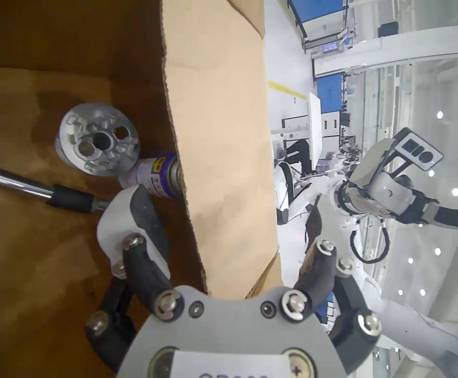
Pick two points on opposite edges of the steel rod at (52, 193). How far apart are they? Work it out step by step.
Real span ≈ 1.9 cm
Edges: (49, 205), (55, 184)
Apparent span = √((55 - 49)² + (205 - 184)²) = 22 px
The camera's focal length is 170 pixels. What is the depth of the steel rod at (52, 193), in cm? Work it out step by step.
Depth = focal length · real span / apparent span = 170 · 1.9 / 22 = 14.7 cm
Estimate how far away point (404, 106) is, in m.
4.247
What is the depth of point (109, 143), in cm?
13.8
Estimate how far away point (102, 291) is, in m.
0.177
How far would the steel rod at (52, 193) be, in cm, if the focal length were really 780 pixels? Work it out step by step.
Depth = focal length · real span / apparent span = 780 · 1.9 / 22 = 67.4 cm
